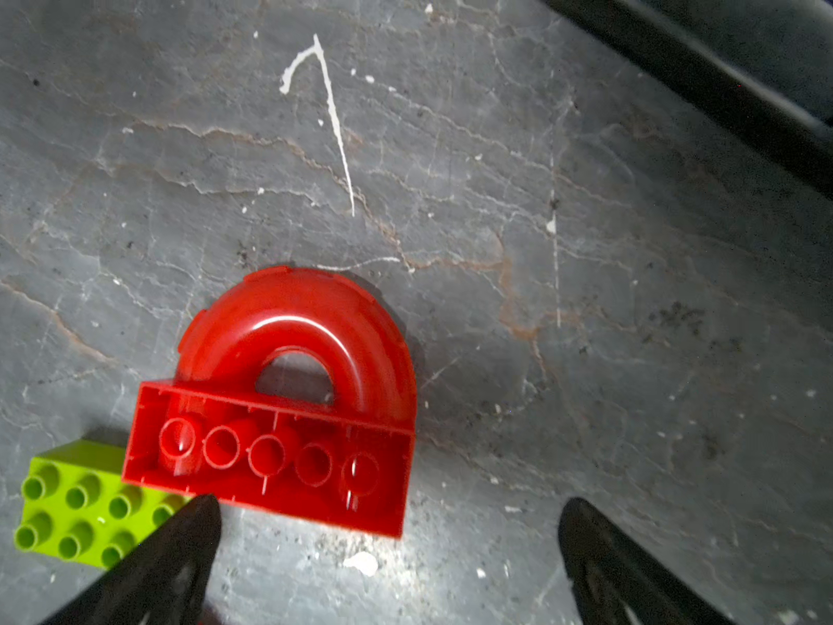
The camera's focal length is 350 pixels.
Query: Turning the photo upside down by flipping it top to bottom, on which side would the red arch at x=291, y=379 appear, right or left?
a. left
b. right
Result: a
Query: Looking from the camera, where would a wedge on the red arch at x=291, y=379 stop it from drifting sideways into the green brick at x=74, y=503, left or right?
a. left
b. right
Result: a
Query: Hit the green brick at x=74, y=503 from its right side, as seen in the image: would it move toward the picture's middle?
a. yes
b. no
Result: b
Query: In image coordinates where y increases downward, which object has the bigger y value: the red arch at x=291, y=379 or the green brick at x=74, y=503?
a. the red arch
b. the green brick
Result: b
